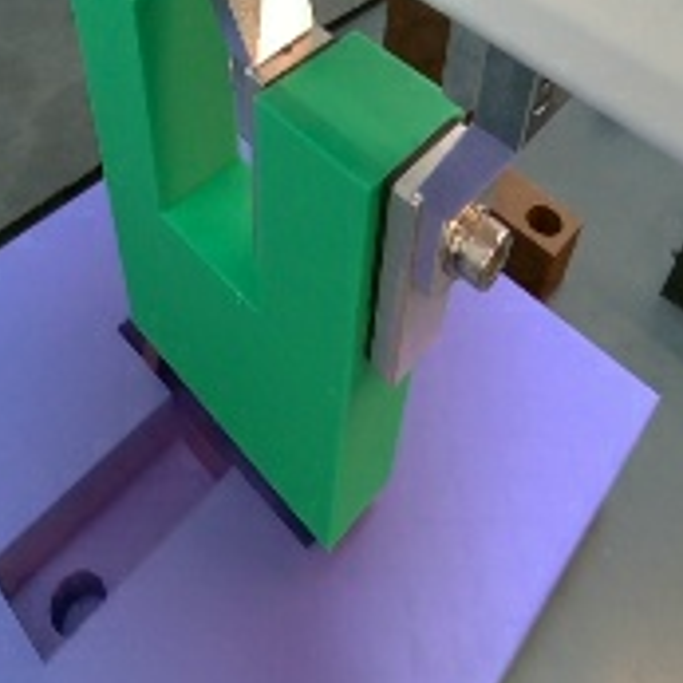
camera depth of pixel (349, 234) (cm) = 12
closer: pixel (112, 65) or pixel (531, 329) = pixel (112, 65)
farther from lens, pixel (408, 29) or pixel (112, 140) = pixel (408, 29)
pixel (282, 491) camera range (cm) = 19
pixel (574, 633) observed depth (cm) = 25
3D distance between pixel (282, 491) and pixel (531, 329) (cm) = 12
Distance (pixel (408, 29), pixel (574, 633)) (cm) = 24
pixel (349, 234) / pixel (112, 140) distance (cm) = 9
